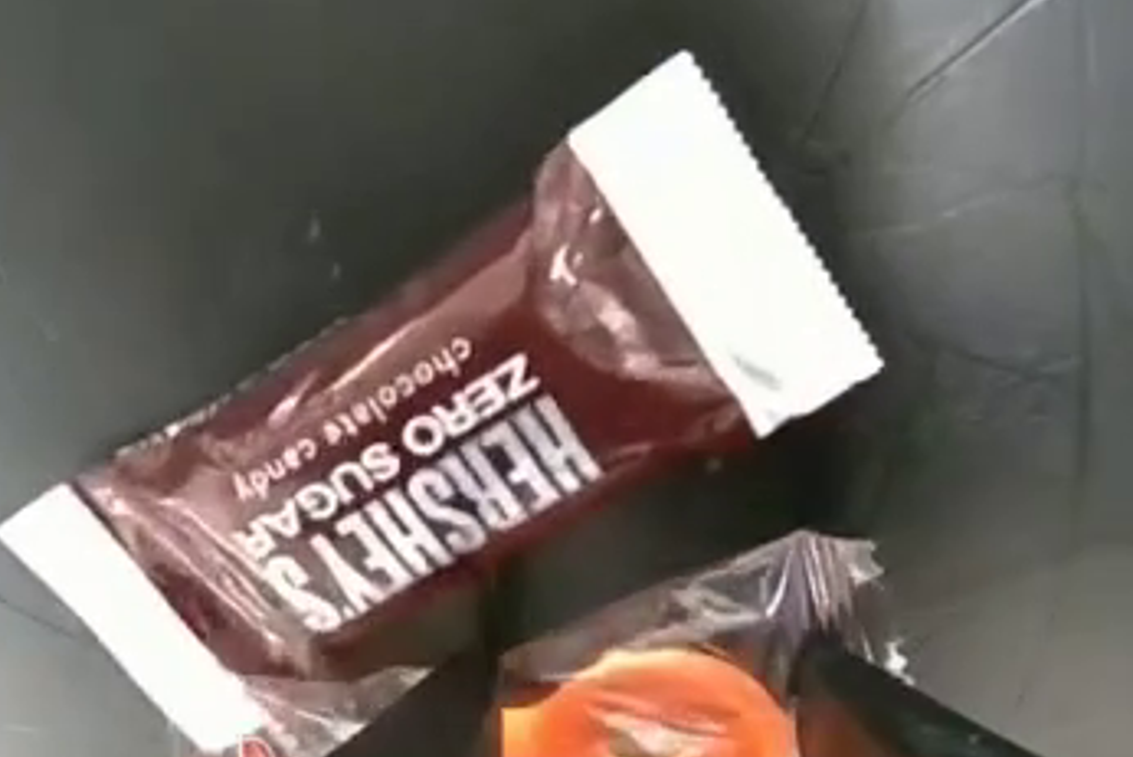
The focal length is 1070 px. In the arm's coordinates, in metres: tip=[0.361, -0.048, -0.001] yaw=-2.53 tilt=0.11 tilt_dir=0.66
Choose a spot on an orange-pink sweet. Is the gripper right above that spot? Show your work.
Orange-pink sweet: pixel (636, 738)
Spot straight below the gripper: (648, 696)
Gap right in the image: about -0.001 m
Gap up in the image: about -0.003 m
Image right, in the arm's axes = (cos(yaw), sin(yaw)) = (cos(-2.53), sin(-2.53)) = (-0.819, -0.574)
Image up, in the arm's axes = (-sin(yaw), cos(yaw)) = (0.574, -0.819)
Move = gap right * image right + gap up * image up = -0.001 * (-0.819, -0.574) + (-0.003) * (0.574, -0.819) = (-0.001, 0.003) m
Target = tip + move = (0.361, -0.048) + (-0.001, 0.003) = (0.360, -0.045) m
Distance to move = sqrt((-0.001)^2 + 0.003^2) = 0.003 m
Lined up (within 0.02 m)? 0.003 < 0.02, so yes
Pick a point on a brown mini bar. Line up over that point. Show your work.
Brown mini bar: pixel (433, 512)
Spot straight below the gripper: (648, 696)
Gap right in the image: about -0.020 m
Gap up in the image: about 0.022 m
Image right, in the arm's axes = (cos(yaw), sin(yaw)) = (cos(-2.53), sin(-2.53)) = (-0.819, -0.574)
Image up, in the arm's axes = (-sin(yaw), cos(yaw)) = (0.574, -0.819)
Move = gap right * image right + gap up * image up = -0.020 * (-0.819, -0.574) + 0.022 * (0.574, -0.819) = (0.029, -0.007) m
Target = tip + move = (0.361, -0.048) + (0.029, -0.007) = (0.390, -0.055) m
Distance to move = sqrt(0.029^2 + (-0.007)^2) = 0.030 m
Lined up before moving (within 0.02 m)? 0.030 >= 0.02, so no
